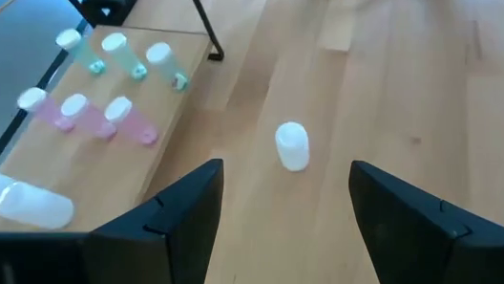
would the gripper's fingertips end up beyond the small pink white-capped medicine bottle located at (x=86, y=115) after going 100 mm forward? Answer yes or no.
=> No
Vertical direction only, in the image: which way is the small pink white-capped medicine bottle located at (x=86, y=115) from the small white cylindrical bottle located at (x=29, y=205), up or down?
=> Up
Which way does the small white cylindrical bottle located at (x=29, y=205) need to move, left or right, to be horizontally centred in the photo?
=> Right
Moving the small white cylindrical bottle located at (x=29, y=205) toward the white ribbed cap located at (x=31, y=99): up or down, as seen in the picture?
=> Up
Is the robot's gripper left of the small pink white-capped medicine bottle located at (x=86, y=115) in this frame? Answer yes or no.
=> No
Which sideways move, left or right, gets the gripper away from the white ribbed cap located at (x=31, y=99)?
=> Right
